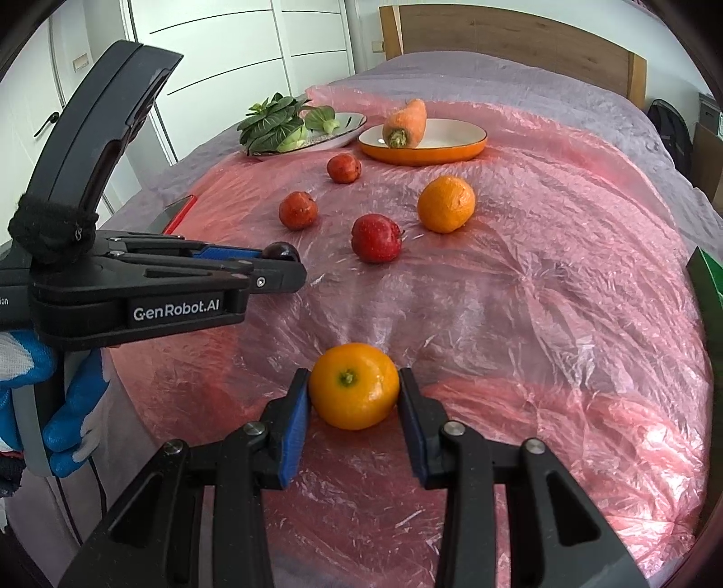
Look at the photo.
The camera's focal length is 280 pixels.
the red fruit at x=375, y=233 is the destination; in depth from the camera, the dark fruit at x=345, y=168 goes closer
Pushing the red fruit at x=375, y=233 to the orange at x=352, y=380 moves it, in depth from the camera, closer
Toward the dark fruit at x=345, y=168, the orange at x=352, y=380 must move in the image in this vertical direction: up.
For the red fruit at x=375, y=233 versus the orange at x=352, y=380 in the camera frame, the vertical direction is up.
